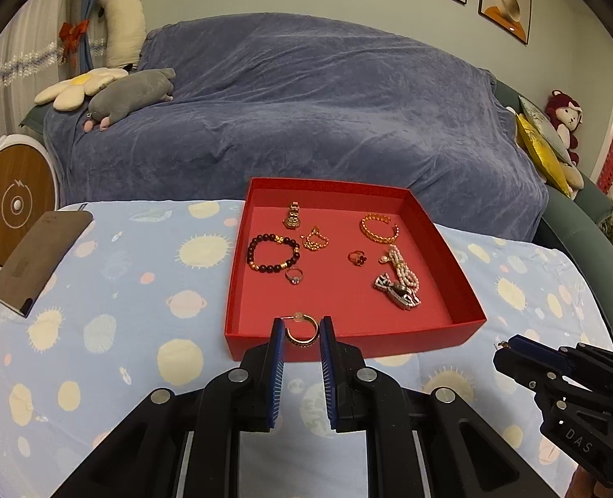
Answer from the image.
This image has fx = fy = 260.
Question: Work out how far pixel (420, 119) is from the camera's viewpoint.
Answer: 0.940 meters

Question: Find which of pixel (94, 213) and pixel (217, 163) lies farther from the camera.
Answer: pixel (217, 163)

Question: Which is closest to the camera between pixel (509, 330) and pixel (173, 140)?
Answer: pixel (509, 330)

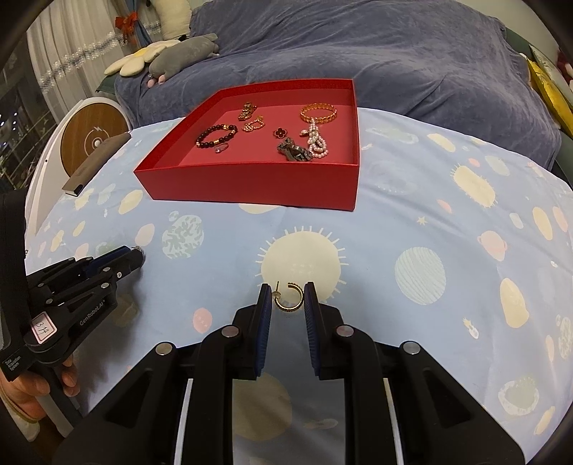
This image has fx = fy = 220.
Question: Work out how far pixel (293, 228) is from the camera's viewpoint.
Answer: 0.185 meters

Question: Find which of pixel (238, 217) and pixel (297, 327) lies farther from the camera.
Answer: pixel (238, 217)

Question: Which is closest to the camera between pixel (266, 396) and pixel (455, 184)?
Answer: pixel (266, 396)

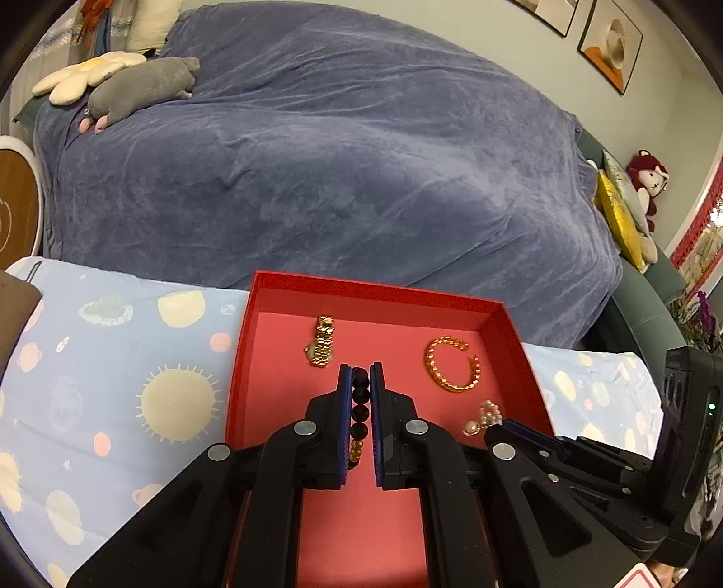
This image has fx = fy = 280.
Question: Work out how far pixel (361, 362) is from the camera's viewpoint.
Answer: 0.235 meters

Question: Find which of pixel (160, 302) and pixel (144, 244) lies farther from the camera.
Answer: pixel (144, 244)

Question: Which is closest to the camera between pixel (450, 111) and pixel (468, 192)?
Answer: pixel (468, 192)

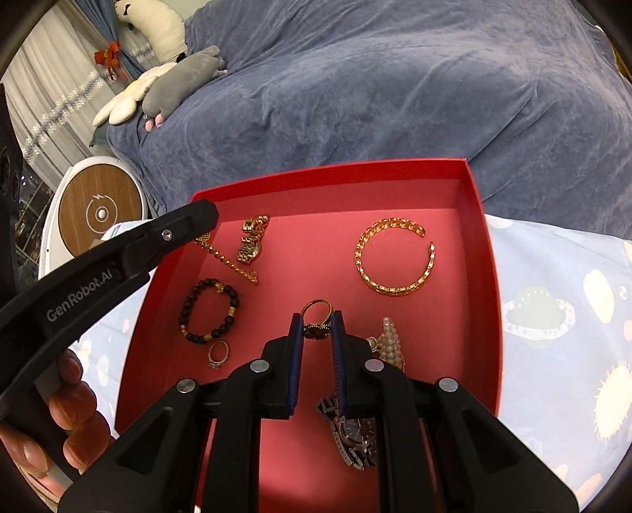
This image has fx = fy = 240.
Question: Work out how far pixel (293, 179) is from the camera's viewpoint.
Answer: 0.181 meters

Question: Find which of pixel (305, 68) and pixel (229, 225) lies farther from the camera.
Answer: pixel (305, 68)

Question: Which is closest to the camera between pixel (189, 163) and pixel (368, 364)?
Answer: pixel (368, 364)

